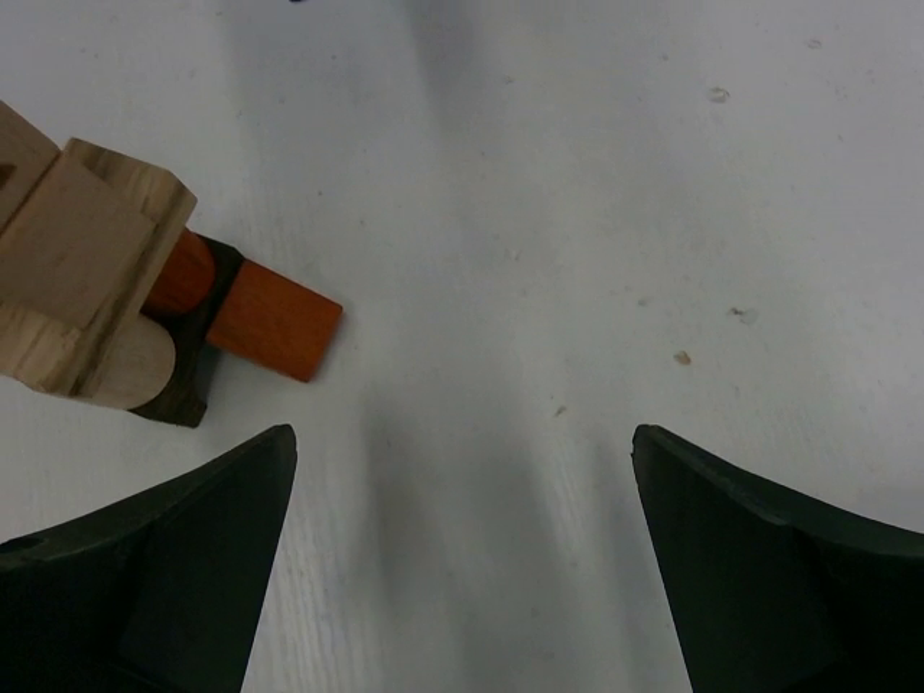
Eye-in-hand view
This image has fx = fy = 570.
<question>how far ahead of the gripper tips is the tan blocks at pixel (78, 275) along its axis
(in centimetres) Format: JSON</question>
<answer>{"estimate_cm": 0.9}</answer>
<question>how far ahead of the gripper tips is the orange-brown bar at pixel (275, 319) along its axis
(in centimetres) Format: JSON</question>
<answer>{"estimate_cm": 4.7}</answer>
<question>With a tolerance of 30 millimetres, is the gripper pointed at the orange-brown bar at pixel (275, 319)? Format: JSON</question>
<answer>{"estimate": false}</answer>
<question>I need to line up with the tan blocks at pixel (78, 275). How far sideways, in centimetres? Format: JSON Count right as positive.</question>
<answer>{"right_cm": -8.4}</answer>
